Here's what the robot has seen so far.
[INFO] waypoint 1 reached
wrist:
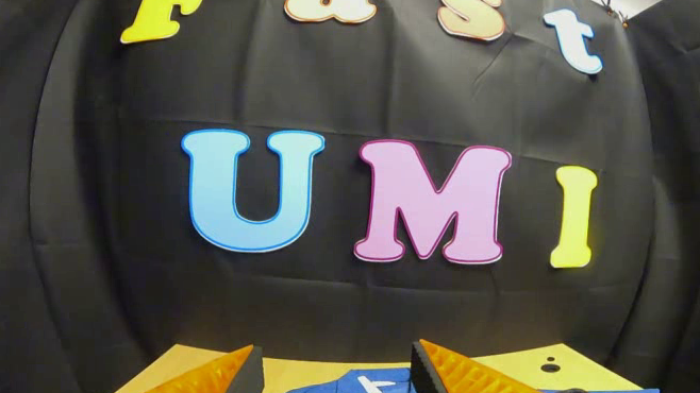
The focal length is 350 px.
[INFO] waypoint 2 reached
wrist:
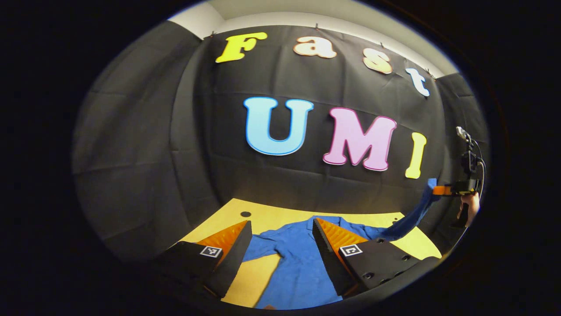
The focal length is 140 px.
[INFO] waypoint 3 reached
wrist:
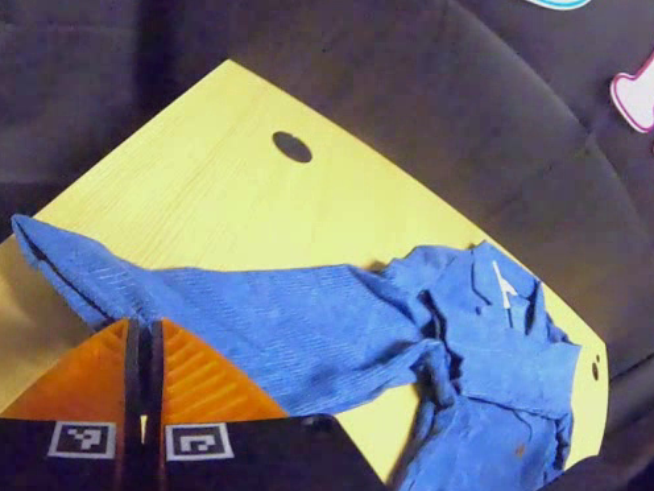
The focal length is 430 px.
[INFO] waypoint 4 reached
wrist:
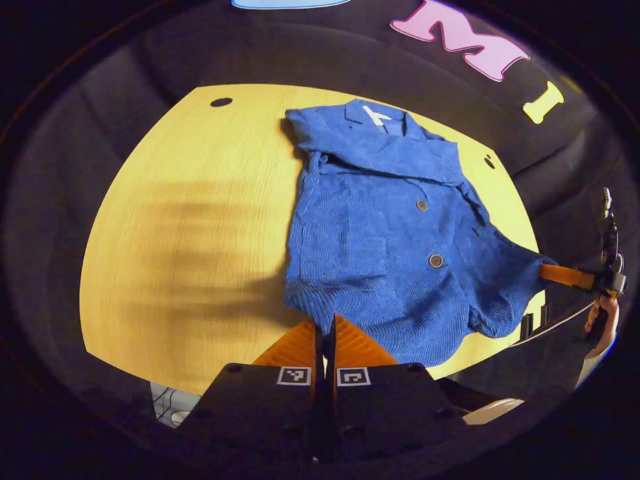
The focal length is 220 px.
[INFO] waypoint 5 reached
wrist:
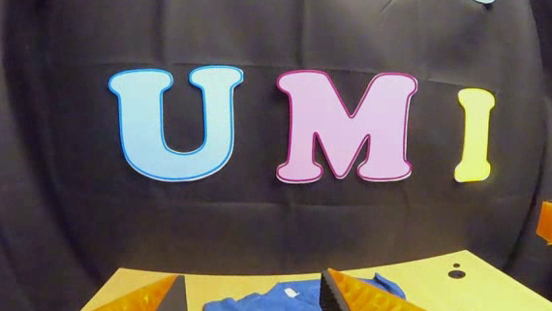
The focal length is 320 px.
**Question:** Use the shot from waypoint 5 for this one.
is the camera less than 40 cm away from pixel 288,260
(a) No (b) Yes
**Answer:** (a) No

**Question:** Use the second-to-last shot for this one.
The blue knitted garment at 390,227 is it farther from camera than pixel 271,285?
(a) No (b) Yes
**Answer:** (b) Yes

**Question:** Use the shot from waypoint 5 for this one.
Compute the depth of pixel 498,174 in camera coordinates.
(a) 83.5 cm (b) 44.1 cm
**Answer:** (a) 83.5 cm

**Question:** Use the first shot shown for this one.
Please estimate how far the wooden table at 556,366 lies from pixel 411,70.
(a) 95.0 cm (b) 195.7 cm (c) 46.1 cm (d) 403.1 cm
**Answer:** (a) 95.0 cm

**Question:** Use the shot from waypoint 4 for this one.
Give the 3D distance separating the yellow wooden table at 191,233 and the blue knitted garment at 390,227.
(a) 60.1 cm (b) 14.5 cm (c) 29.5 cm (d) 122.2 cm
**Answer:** (c) 29.5 cm

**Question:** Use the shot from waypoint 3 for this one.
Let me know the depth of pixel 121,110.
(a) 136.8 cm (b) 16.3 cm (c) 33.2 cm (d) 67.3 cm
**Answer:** (d) 67.3 cm

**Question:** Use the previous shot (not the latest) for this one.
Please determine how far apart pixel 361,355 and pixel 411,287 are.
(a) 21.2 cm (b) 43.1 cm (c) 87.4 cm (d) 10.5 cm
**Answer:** (a) 21.2 cm

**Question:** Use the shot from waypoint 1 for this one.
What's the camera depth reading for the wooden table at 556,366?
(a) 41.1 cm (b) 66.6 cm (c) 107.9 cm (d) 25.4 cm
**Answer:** (b) 66.6 cm

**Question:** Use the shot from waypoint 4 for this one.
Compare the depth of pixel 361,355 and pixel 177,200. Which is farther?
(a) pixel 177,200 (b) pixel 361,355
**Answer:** (a) pixel 177,200

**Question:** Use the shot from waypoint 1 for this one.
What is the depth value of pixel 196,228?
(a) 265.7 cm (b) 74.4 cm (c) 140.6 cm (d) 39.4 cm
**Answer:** (b) 74.4 cm

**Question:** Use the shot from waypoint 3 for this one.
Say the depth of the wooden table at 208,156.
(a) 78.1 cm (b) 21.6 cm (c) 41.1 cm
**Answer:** (c) 41.1 cm

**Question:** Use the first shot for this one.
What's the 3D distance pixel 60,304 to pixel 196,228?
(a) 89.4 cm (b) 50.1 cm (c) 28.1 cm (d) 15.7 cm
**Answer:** (b) 50.1 cm

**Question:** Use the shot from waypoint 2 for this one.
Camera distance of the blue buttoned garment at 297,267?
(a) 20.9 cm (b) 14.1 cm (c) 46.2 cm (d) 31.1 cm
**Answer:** (d) 31.1 cm

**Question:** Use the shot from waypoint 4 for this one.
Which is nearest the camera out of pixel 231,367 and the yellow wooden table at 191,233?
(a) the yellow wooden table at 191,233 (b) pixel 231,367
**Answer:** (b) pixel 231,367

